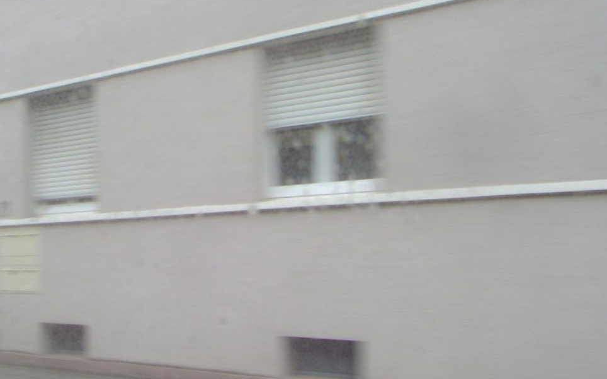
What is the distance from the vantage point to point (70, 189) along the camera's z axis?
744 cm

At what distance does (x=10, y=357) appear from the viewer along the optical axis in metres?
7.38

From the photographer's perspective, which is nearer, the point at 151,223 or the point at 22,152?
the point at 151,223

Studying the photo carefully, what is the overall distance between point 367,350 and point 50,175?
458cm

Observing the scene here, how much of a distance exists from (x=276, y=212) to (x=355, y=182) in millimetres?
805

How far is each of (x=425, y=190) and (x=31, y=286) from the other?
4953 mm

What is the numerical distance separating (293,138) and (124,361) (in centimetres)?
305

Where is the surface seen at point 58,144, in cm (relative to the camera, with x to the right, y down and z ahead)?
(-308, -57, 757)

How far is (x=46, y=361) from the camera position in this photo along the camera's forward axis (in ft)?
23.4

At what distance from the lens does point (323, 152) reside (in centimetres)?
623

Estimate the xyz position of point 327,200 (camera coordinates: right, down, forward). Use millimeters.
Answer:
(208, 107, 5954)

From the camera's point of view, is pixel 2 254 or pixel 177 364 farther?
pixel 2 254

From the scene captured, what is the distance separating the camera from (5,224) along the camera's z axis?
7.64 metres

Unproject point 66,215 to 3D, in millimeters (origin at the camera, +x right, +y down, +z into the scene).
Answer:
(-2919, 289, 7331)

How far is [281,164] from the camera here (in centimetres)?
687

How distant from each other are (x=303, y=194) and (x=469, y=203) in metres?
1.58

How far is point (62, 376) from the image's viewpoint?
6.76m

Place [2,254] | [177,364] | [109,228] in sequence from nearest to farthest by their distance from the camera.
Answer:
[177,364], [109,228], [2,254]

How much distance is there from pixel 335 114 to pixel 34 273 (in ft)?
13.9

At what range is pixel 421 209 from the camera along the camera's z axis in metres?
5.63

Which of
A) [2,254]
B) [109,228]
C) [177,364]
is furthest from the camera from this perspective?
[2,254]

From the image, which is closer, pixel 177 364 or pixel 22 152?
pixel 177 364

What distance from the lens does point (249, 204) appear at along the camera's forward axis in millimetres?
6252
